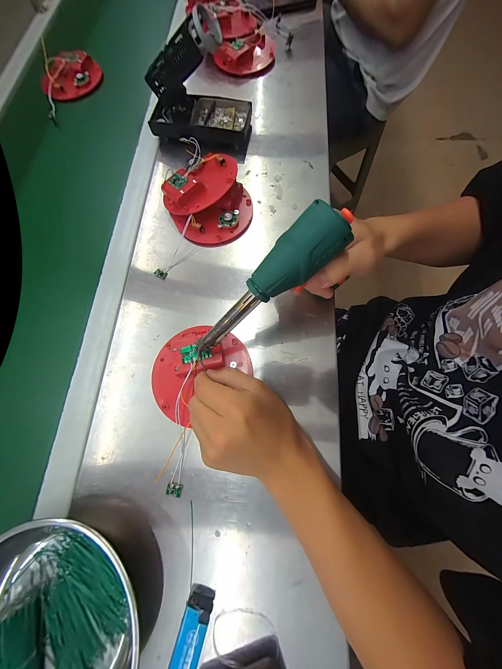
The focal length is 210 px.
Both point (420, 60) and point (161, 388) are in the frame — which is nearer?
point (161, 388)

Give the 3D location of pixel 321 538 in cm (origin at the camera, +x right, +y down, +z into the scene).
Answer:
(5.9, 16.9, 17.6)

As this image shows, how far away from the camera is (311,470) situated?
19.4 centimetres

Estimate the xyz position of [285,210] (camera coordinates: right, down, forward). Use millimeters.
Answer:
(53, -194, 332)

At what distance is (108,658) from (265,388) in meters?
0.29

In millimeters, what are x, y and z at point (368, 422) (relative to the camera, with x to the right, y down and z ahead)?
(160, 120, 290)

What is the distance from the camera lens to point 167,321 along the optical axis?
0.29m

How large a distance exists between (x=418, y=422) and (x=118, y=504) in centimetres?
36.5

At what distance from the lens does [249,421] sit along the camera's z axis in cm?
17.1

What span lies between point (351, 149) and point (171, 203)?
826 mm

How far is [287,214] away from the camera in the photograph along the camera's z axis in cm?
33.0

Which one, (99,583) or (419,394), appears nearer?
(99,583)

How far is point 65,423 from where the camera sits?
260mm

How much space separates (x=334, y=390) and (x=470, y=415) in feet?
1.06

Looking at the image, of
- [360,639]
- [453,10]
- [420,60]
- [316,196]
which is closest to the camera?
[360,639]

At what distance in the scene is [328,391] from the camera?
0.54m

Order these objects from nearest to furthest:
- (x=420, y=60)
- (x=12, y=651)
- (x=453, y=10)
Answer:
(x=12, y=651) < (x=453, y=10) < (x=420, y=60)

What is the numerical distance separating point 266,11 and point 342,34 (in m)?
0.28

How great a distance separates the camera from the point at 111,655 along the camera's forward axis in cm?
19.9

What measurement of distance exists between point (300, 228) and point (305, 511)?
9.12 inches

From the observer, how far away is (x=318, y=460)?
0.684 ft

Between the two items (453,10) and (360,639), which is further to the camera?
(453,10)

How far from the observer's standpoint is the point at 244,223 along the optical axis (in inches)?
12.64
